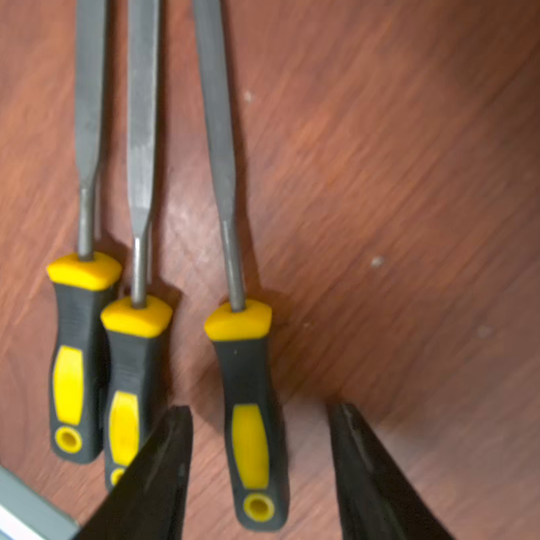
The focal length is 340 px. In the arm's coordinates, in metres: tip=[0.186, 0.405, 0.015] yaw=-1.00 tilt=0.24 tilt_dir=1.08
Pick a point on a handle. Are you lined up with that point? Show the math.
Handle: pixel (82, 281)
Going straight down, the gripper lands at: (269, 428)
Gap right in the image: about -0.047 m
Gap up in the image: about 0.041 m
Image right, in the arm's axes = (cos(yaw), sin(yaw)) = (cos(-1.00), sin(-1.00)) = (0.540, -0.841)
Image up, in the arm's axes = (-sin(yaw), cos(yaw)) = (0.841, 0.540)
Move = gap right * image right + gap up * image up = -0.047 * (0.540, -0.841) + 0.041 * (0.841, 0.540) = (0.009, 0.062) m
Goal = tip + move = (0.186, 0.405) + (0.009, 0.062) = (0.195, 0.467) m
Distance to move = sqrt(0.009^2 + 0.062^2) = 0.063 m
Lined up (within 0.02 m)? 0.063 >= 0.02, so no
